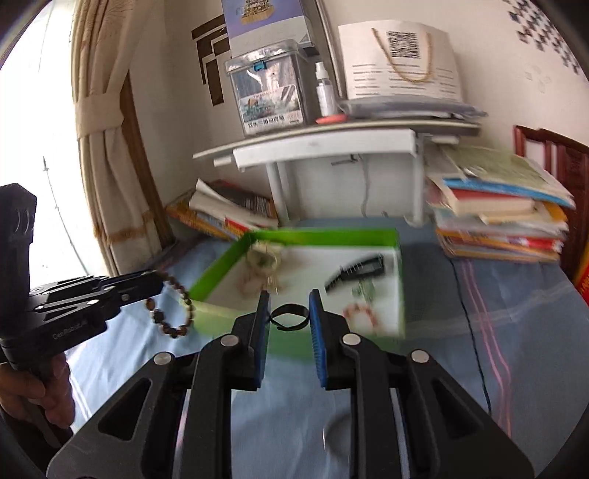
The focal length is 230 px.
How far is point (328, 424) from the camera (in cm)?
16.6
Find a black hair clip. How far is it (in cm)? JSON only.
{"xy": [371, 266], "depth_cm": 34.4}
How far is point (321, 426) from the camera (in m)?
0.17
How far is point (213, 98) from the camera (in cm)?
53.3
